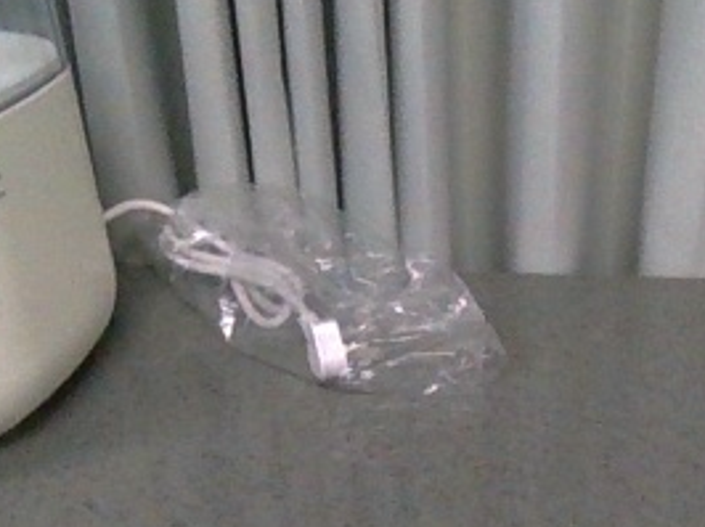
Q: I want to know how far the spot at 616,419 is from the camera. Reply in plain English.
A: Approximately 55.1 cm.
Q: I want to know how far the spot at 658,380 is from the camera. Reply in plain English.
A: Approximately 58.8 cm.
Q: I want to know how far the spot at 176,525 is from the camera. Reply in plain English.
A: Approximately 48.9 cm.
